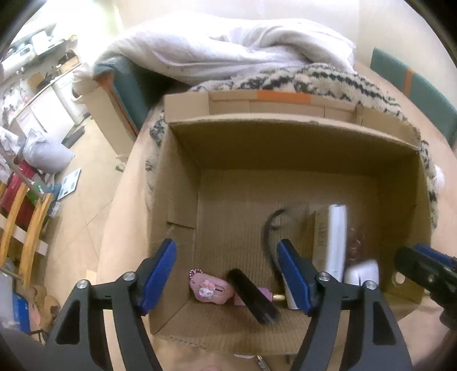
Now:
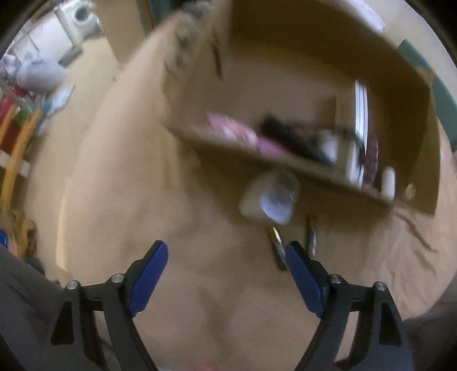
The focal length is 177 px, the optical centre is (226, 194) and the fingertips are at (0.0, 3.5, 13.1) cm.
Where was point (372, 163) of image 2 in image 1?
[353, 261]
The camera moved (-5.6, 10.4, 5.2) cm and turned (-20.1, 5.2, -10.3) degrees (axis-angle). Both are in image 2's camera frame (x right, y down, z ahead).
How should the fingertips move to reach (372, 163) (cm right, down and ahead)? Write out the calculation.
Same point in image 1: (353, 261)
Lens distortion: too large to triangulate
Depth ≈ 17.5 cm
Right of the camera ≈ 19.7 cm
Down from the camera ≈ -4.2 cm
From the fingertips = (right, down, depth) - fingertips = (19.7, -4.2, 17.5) - (0.0, 3.5, 13.1) = (19.7, -7.7, 4.4) cm
Would the fingertips close on that exact spot? no
